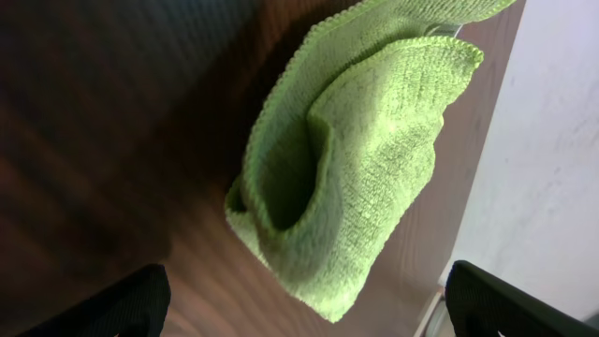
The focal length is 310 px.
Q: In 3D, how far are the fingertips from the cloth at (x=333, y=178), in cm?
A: 3.3 cm.
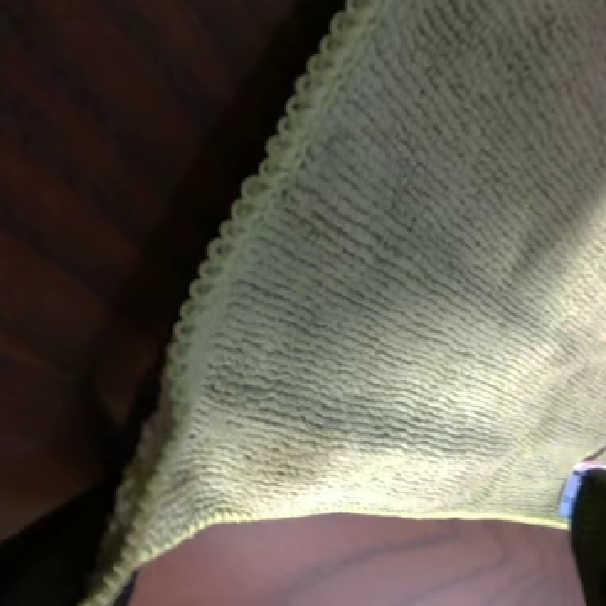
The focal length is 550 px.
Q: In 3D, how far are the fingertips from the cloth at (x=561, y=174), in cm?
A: 7.8 cm.
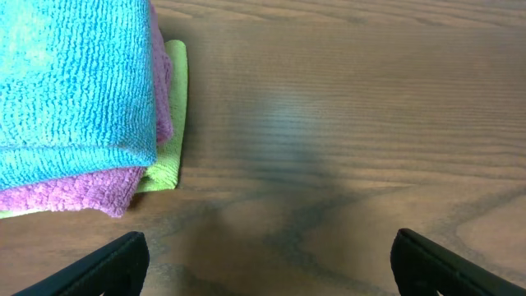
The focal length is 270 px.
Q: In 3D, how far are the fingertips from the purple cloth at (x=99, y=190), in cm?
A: 9.8 cm.
